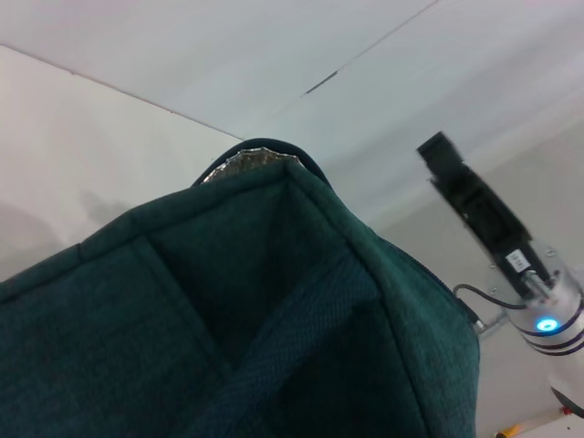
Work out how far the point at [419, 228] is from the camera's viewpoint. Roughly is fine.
About 1.49 m.
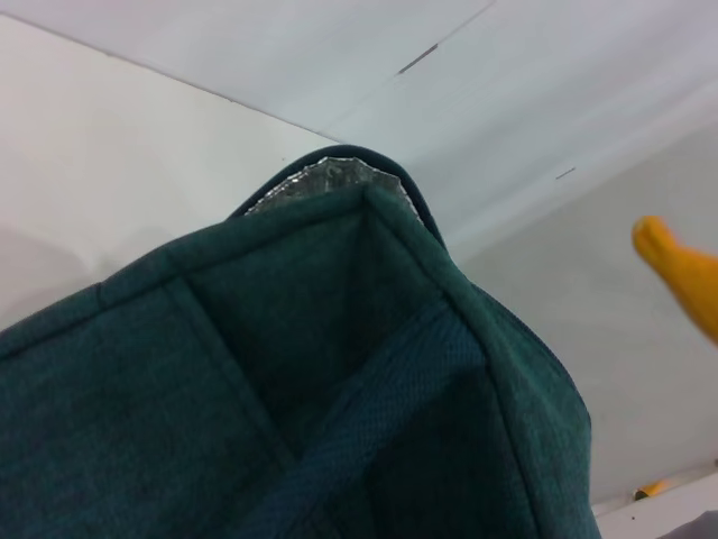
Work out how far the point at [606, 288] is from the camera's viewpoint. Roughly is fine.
About 1.43 m.
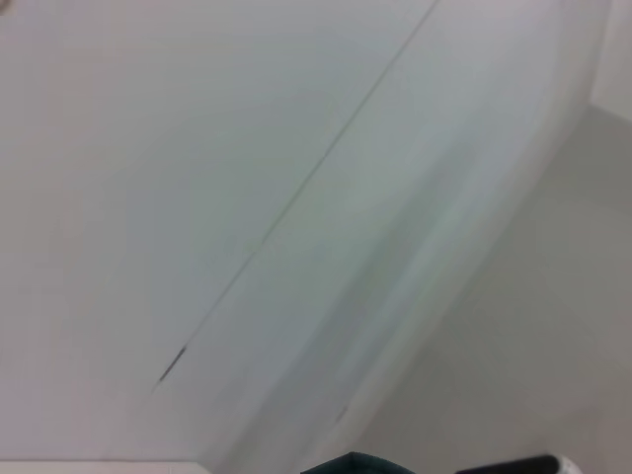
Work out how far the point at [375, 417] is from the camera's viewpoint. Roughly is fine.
About 1.46 m.
